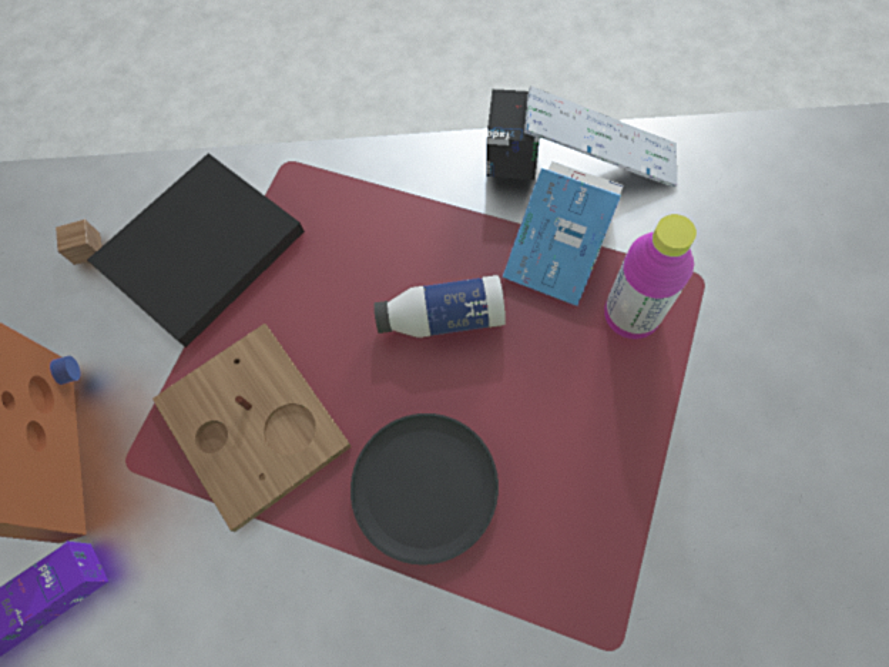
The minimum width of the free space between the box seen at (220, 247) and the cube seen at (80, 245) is 6 millimeters.
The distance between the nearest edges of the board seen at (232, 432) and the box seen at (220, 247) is 31 millimeters.
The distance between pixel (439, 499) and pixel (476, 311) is 171 millimeters.
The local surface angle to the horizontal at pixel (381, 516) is 1°.
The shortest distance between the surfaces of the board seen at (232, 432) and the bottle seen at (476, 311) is 81 millimeters.
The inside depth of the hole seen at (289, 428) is 6 millimeters.
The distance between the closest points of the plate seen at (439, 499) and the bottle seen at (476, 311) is 72 millimeters.
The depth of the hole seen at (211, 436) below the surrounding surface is 10 millimeters.
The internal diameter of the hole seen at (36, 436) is 27 millimeters.
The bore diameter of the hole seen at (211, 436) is 30 millimeters.
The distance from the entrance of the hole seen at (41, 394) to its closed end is 9 millimeters.
